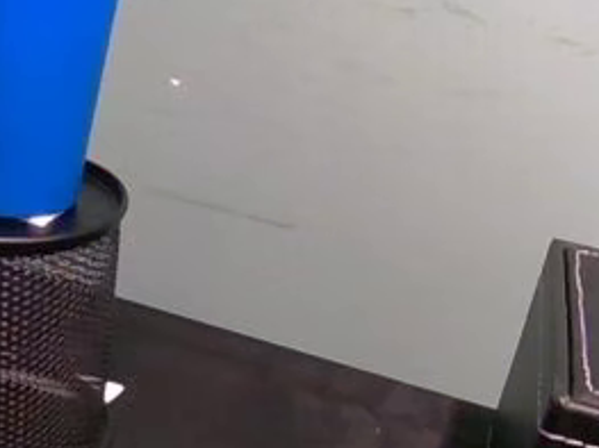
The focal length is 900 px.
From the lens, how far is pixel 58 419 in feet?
0.94

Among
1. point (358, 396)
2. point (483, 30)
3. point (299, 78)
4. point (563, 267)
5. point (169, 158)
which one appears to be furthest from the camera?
point (169, 158)

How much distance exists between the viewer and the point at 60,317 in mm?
266

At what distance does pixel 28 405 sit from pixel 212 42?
432 mm

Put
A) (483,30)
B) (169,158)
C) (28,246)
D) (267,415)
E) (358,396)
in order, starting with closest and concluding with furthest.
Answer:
(28,246), (267,415), (358,396), (483,30), (169,158)

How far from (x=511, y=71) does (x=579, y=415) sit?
41.8cm

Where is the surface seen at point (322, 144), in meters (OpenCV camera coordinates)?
(0.016, -0.057, 0.663)

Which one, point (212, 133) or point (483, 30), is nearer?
point (483, 30)

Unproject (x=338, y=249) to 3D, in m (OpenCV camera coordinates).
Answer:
(0.029, 0.020, 0.685)

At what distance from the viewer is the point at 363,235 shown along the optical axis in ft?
2.22

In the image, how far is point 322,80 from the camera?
2.128 ft

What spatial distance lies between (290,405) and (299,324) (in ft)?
1.12

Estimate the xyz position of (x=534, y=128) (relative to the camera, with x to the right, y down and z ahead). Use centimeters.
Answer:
(15.7, -6.3, 61.9)

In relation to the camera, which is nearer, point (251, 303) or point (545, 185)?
point (545, 185)

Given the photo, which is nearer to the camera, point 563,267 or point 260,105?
point 563,267

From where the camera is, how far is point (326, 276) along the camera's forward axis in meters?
0.69

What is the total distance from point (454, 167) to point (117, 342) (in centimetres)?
32.3

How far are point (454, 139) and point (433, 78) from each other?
0.147ft

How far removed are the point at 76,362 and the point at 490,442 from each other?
0.563ft

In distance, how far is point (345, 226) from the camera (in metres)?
0.68

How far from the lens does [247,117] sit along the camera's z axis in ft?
2.21

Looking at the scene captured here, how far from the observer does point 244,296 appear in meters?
0.72

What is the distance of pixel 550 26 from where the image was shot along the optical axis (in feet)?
1.95
